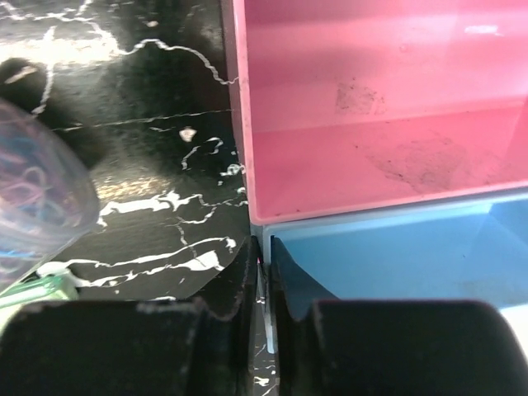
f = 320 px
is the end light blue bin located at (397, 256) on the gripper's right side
Yes.

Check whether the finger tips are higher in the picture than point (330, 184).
No.

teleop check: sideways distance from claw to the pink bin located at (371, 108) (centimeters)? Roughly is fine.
For the pink bin located at (371, 108): 5 cm to the right.

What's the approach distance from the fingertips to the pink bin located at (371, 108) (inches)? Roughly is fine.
The pink bin located at (371, 108): 2 in.

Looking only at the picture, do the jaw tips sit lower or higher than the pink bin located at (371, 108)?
In the picture, the jaw tips appear lower than the pink bin located at (371, 108).

